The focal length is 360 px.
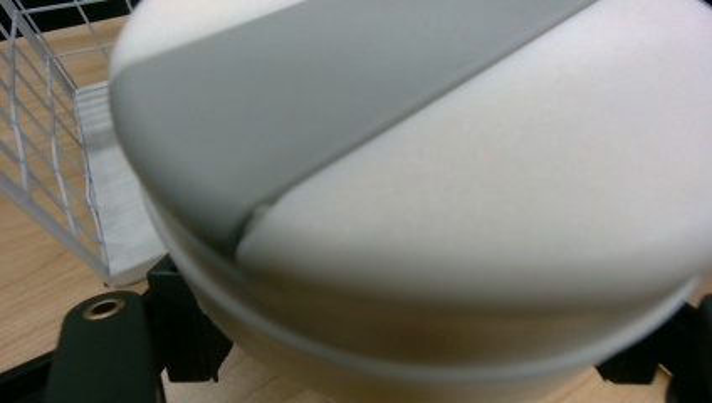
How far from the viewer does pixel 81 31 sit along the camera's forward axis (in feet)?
1.004

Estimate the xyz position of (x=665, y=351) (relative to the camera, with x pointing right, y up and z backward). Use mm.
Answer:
(62, -30, -71)

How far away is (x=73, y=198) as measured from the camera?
7.74 inches

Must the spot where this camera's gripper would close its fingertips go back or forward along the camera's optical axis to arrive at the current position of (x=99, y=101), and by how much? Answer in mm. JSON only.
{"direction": "forward", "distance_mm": 112}

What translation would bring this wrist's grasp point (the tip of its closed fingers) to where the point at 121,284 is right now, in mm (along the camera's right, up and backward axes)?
(-113, -30, -47)

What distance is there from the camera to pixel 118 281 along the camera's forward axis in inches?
6.14

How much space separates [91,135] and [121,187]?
5.1 cm

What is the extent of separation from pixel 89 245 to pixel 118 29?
226mm

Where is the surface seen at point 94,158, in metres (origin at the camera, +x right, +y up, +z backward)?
(-0.139, 0.023, -0.193)

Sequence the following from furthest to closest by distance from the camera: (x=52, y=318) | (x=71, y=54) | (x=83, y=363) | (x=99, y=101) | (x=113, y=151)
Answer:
1. (x=71, y=54)
2. (x=99, y=101)
3. (x=113, y=151)
4. (x=52, y=318)
5. (x=83, y=363)

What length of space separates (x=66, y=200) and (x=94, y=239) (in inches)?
0.89

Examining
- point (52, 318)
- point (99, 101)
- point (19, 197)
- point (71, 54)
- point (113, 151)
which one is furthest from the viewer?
point (71, 54)

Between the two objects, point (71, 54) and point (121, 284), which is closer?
point (121, 284)

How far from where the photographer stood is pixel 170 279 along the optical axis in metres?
0.072

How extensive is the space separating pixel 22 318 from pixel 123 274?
47mm

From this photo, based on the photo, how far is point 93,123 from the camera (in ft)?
0.692

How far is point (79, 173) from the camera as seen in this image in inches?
8.18

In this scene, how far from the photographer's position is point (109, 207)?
173 mm

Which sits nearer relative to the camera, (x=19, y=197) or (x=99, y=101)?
(x=19, y=197)

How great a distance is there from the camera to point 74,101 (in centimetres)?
22.7

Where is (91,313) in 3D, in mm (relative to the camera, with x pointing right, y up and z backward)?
(-48, -20, -66)

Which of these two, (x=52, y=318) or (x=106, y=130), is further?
(x=106, y=130)

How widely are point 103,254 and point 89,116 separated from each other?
4.19 inches

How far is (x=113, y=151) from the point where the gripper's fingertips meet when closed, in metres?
0.168

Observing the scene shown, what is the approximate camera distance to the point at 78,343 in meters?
0.058

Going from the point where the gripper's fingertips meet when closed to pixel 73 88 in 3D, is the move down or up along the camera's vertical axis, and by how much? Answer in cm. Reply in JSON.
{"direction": "up", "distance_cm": 8.1}
